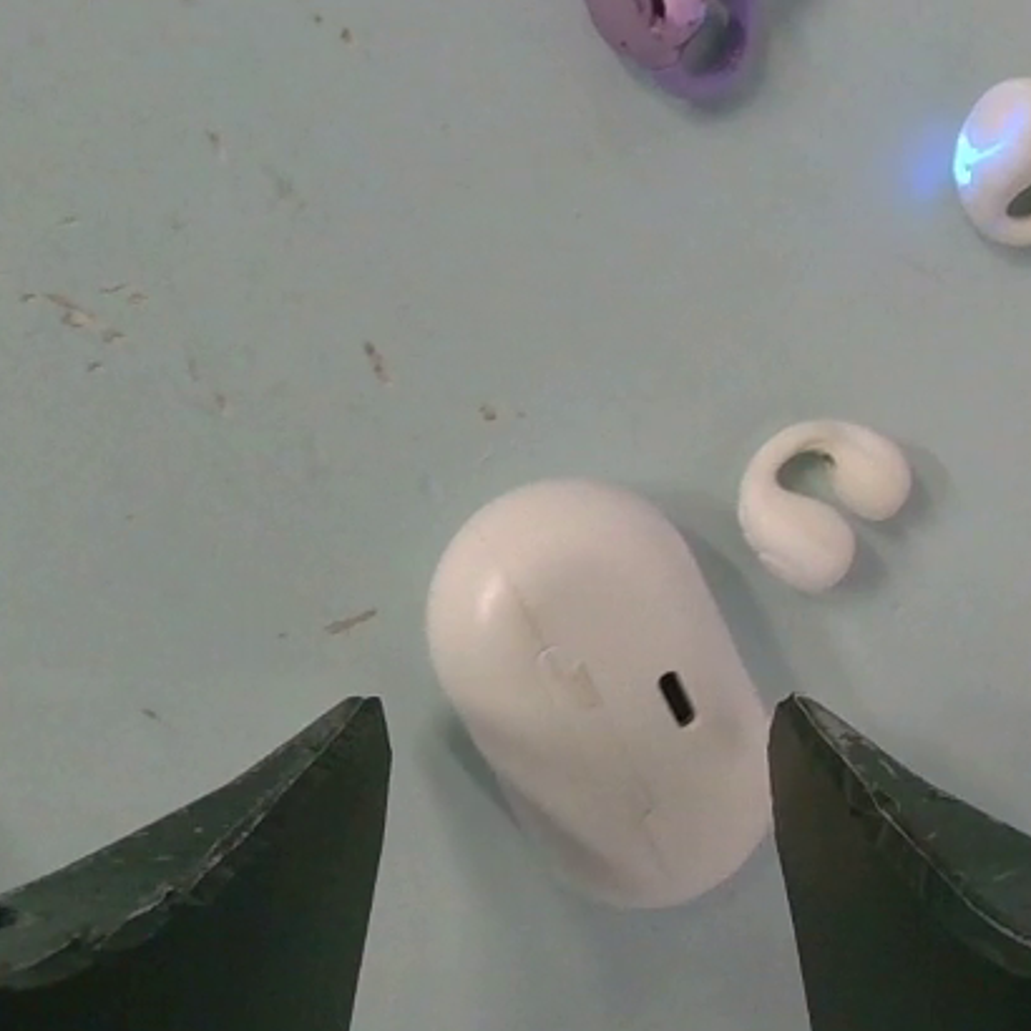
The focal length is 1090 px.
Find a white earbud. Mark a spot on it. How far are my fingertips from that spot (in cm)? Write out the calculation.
Where the fingertips would meet: pixel (576, 720), depth ≈ 14.9 cm
White earbud: pixel (795, 529), depth ≈ 16.4 cm
Ahead = object depth - fingertip depth = 16.4 - 14.9 = 1.5 cm
Right of the fingertips ≈ 3.3 cm
Down from the fingertips ≈ -2.7 cm
Total distance = √(ahead² + right² + down²) = √(1.5² + 3.3² + (-2.7)²) = 4.5 cm
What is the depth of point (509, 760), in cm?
15.0
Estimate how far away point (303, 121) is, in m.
0.14
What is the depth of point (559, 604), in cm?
14.4
